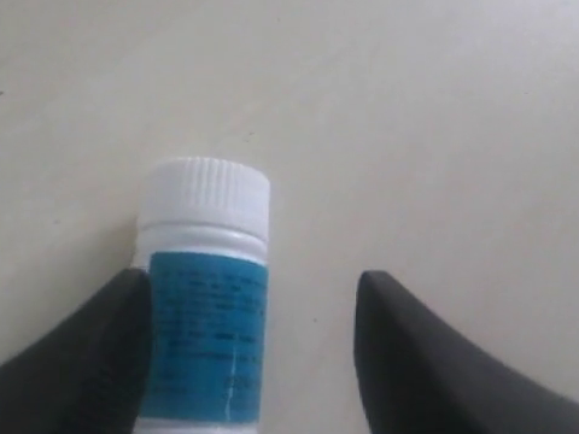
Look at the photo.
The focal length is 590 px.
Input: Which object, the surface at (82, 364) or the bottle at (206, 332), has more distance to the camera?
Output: Between the surface at (82, 364) and the bottle at (206, 332), the greater distance from the camera belongs to the bottle at (206, 332).
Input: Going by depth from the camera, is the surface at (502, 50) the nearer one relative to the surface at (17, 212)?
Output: no
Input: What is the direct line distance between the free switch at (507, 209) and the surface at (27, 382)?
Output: I can't tell, because I don't see any free switch.
